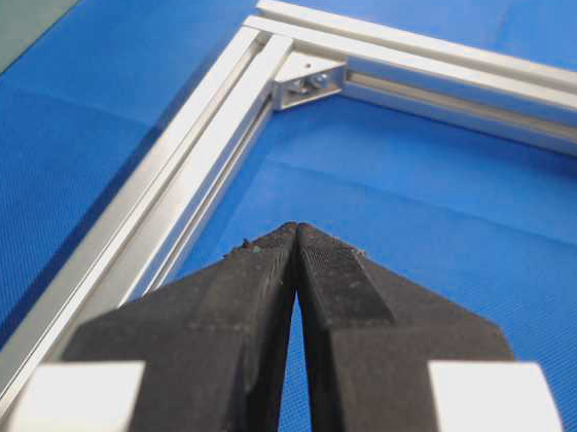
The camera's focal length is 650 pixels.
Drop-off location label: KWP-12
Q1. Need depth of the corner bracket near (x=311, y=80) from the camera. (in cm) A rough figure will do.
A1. 33 centimetres.

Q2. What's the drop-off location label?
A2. KWP-12

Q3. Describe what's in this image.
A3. A dark two-fingered gripper with pale patches near its base points at a blue surface edged by silver metal rails, with a small bracket where they meet.

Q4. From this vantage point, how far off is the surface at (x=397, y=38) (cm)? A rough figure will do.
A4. 34 centimetres.

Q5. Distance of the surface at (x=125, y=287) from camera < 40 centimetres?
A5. Yes.

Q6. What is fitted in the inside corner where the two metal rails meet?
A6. A small silver corner bracket.

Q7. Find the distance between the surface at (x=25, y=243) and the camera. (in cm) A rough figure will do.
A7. 28 centimetres.

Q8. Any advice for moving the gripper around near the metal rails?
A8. Go slowly and keep the fingers clear of the rails.

